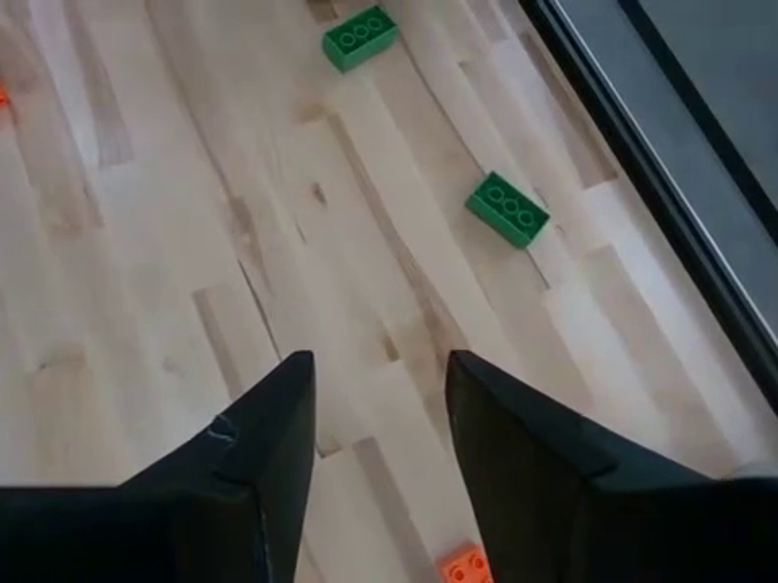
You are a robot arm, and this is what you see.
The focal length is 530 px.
Query: Figure out the length of the green block at (498, 203). Answer in cm. Leave out the unit.
Result: 6.4
Query: Along the viewing direction, how far away is the green block at (498, 203)? Answer in cm. Leave out the unit.
Result: 44.5
Query: For my lab report, what is the width of the green block at (498, 203)? Answer in cm. Leave out the unit.
Result: 3.8
